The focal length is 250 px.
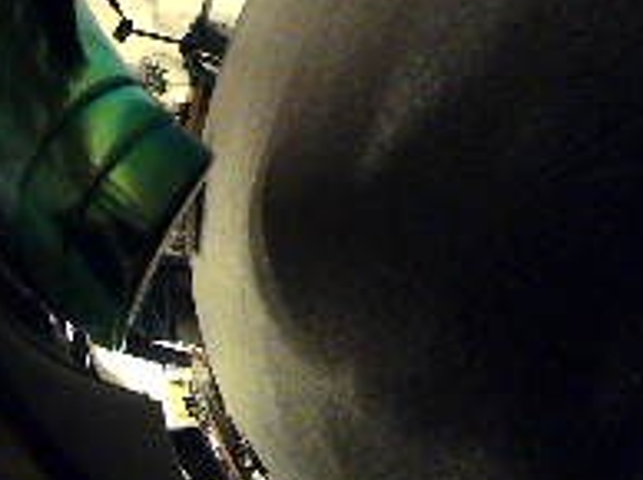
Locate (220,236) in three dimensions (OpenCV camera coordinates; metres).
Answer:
(-0.079, 0.001, 0.203)

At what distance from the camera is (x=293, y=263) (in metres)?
0.08

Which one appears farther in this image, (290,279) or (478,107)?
(290,279)

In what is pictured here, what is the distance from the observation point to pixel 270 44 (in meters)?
0.14

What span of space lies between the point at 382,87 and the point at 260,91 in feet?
0.38

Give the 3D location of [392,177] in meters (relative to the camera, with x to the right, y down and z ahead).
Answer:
(0.012, -0.011, 0.042)

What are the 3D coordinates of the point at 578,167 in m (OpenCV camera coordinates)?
(0.026, -0.005, 0.016)

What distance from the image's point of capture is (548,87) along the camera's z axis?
0.02 m

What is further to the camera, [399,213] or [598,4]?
[399,213]

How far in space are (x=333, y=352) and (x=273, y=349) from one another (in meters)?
0.05

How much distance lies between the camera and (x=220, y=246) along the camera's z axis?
20.2 cm

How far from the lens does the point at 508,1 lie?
18 millimetres

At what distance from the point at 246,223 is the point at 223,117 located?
212 mm

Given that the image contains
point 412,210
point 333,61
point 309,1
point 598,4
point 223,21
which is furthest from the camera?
point 223,21

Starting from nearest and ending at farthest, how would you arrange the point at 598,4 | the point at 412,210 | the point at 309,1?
the point at 598,4 → the point at 412,210 → the point at 309,1

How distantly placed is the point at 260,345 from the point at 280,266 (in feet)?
0.17

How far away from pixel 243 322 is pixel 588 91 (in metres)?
0.16

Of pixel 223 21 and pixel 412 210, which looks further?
pixel 223 21

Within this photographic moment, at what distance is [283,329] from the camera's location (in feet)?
0.30

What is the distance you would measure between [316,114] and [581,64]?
67 mm

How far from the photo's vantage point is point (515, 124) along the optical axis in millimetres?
22

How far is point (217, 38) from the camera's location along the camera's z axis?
85.5cm

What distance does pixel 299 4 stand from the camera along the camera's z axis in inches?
3.95
